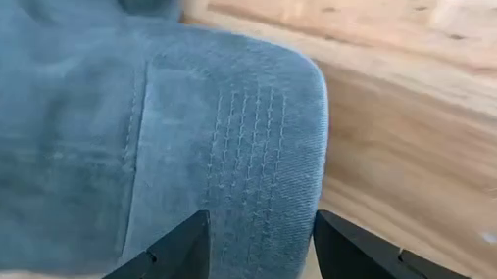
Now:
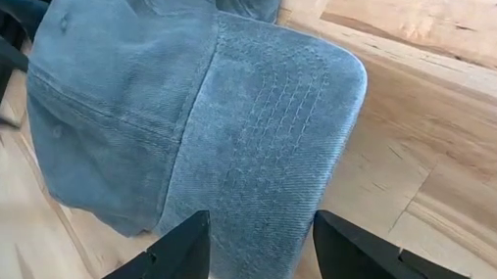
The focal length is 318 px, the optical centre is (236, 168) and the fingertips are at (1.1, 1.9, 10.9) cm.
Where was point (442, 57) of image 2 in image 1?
[316, 37]
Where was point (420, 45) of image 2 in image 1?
[296, 28]
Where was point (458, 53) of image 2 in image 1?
[329, 32]
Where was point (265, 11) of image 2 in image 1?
[168, 10]
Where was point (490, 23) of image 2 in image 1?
[351, 3]
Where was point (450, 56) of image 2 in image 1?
[322, 36]
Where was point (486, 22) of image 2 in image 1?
[348, 2]
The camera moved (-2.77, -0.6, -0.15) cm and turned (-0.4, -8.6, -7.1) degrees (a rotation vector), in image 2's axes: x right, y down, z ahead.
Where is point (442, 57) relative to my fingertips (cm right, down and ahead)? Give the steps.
Match in image 1: (316, 37)
Lens distortion: small
Without the rotation = (316, 37) rotated by (0.4, 8.6, 7.1) degrees = (386, 42)
Disparity in x = 386 − 442 = -56 px
Pixels from centre = 386 − 236 = 150 px
Depth = (focal length × move right − pixels from centre × move ahead) ÷ disparity = (318 × (-2.77) − 150 × (-0.15)) ÷ (-56) = (-880.86 − (-22.5)) ÷ (-56) = -858.36 ÷ (-56) = 15.3 cm
Right of the camera = (x − centre x) × depth ÷ focal length = (442 − 236) × 15.3 ÷ 318 = 9.9 cm
Down from the camera = (y − centre y) × depth ÷ focal length = (57 − 168) × 15.3 ÷ 318 = -5.3 cm
Offset = (right, down, depth) − fingertips = (9.9, -5.3, 15.3) − (1.1, 1.9, 10.9) = (8.8, -7.2, 4.4) cm
Between the fingers? no
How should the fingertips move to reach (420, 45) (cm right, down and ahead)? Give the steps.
Match in image 1: (296, 28)
Lens distortion: small
Without the rotation = (296, 28) rotated by (0.4, 8.6, 7.1) degrees = (366, 31)
Disparity in x = 366 − 420 = -54 px
Pixels from centre = 366 − 236 = 130 px
Depth = (focal length × move right − pixels from centre × move ahead) ÷ disparity = (318 × (-2.77) − 130 × (-0.15)) ÷ (-54) = (-880.86 − (-19.5)) ÷ (-54) = -861.36 ÷ (-54) = 16.0 cm
Right of the camera ≈ 9.4 cm
Down from the camera ≈ -6.3 cm
Offset = (right, down, depth) − fingertips = (9.4, -6.3, 16.0) − (1.1, 1.9, 10.9) = (8.3, -8.2, 5.1) cm
Between the fingers? no
